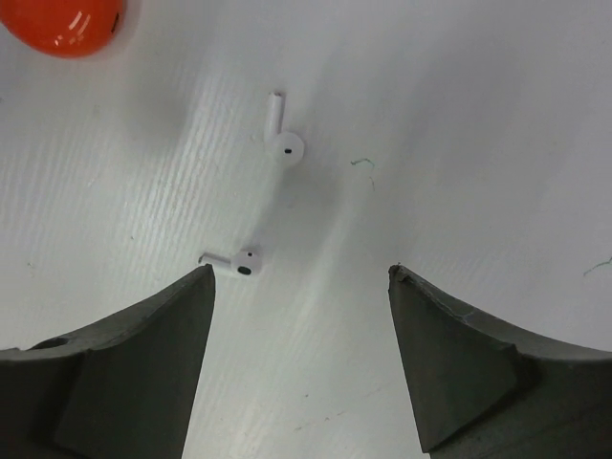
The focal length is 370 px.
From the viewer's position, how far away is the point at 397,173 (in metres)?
0.18

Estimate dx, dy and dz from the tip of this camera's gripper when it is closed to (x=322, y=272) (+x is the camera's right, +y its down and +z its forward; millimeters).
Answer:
(10, 4, 43)

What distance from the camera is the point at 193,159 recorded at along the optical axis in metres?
0.18

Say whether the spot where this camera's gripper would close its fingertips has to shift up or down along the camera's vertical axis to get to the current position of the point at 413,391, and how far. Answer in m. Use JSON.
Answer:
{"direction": "down", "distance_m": 0.034}

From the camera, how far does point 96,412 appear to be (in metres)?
0.06

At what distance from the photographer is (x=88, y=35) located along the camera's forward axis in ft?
0.48

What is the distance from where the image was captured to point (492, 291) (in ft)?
0.64

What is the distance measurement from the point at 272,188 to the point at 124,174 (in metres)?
0.07

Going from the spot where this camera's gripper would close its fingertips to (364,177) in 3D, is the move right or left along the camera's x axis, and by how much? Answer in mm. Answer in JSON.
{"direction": "right", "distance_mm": 30}

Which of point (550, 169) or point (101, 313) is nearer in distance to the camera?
point (550, 169)

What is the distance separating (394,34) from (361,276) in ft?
0.37

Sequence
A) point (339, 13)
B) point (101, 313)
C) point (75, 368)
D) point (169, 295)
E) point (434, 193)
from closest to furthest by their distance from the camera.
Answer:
1. point (75, 368)
2. point (169, 295)
3. point (339, 13)
4. point (434, 193)
5. point (101, 313)

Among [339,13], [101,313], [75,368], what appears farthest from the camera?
[101,313]

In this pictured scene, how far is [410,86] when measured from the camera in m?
0.17

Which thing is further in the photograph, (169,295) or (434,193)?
(434,193)

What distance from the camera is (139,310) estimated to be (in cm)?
9.7

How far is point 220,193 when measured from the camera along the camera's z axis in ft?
0.59

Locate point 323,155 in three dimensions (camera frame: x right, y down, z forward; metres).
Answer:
(0.008, -0.035, 0.175)

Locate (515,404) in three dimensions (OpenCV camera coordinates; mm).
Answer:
(35, 29, 62)

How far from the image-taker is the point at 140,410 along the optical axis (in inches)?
3.19

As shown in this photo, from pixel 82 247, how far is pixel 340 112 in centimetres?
14.5

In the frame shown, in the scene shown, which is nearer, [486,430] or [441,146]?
[486,430]

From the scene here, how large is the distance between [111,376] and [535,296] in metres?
0.20

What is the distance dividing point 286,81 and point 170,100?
53 millimetres

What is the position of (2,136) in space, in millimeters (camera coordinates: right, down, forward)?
(-142, -44, 173)

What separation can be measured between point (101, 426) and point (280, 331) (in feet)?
0.46

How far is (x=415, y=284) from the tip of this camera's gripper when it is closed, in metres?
0.05
